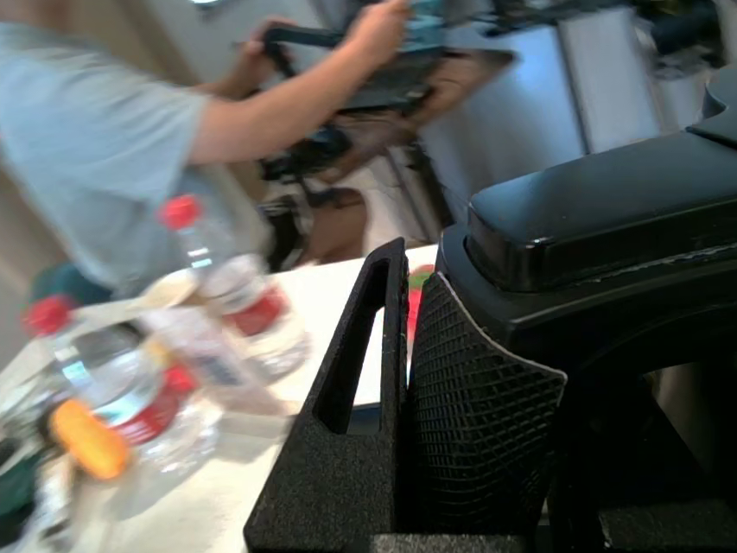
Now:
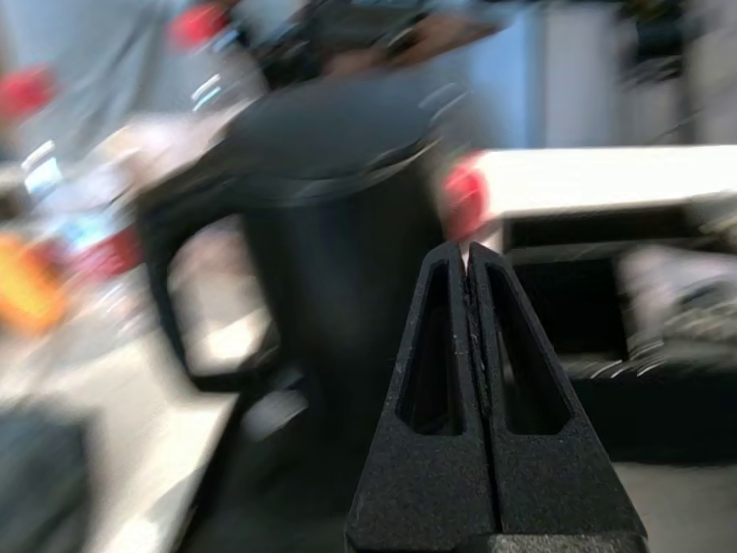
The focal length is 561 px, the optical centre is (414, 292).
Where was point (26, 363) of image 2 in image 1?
[103, 514]
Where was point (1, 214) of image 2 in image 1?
hidden
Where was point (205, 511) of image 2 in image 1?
out of view
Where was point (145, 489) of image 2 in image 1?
out of view
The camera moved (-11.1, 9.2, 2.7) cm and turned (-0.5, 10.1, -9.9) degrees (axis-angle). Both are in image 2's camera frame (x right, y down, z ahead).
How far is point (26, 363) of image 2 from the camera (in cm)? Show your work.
Same point in image 1: (103, 514)
Lens distortion: small
Corrected for the turn = (103, 514) rotated by (0.5, -10.1, 9.9) degrees = (-80, 464)
Shift in x = -80 - 26 = -106 px
Pixels from centre = -80 - 414 = -494 px
Depth = (focal length × move right - pixels from centre × move ahead) / shift = (561 × (-11.1) - (-494) × 2.7) / (-106) = (-6227.1 - (-1333.8)) / (-106) = -4893.3 / (-106) = 46.2 cm
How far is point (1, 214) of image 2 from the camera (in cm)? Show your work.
Same point in image 1: hidden, so can't triangulate
Depth ≈ 67.6 cm
